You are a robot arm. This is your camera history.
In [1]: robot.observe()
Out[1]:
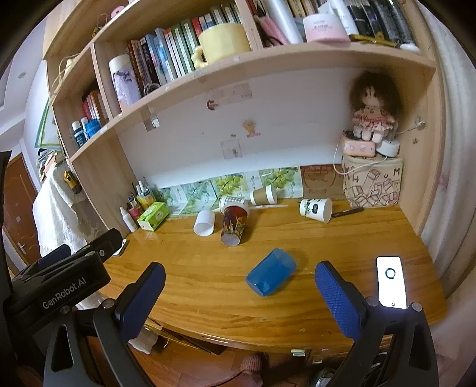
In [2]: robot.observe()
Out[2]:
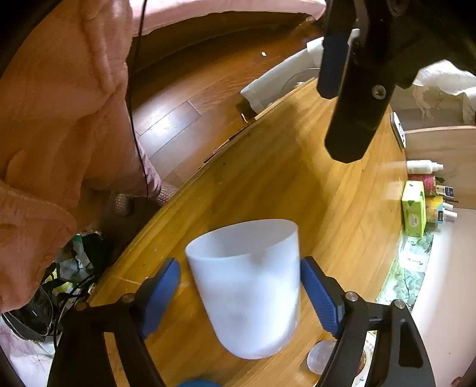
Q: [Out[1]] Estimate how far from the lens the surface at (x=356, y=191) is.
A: 46.8 centimetres
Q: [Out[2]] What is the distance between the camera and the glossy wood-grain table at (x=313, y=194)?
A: 16.7 centimetres
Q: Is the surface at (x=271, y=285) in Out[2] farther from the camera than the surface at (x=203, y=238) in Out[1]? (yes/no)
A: no
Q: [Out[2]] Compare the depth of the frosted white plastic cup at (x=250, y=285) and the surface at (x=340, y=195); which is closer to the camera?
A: the frosted white plastic cup at (x=250, y=285)
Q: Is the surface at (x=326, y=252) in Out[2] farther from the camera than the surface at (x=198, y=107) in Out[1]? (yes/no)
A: no
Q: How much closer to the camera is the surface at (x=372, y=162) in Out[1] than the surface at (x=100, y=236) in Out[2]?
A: 19.3 centimetres
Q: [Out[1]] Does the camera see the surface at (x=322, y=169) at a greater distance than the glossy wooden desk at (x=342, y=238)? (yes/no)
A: yes
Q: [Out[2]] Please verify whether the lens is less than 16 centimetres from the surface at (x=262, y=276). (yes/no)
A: yes
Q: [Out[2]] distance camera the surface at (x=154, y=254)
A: 10.9 centimetres
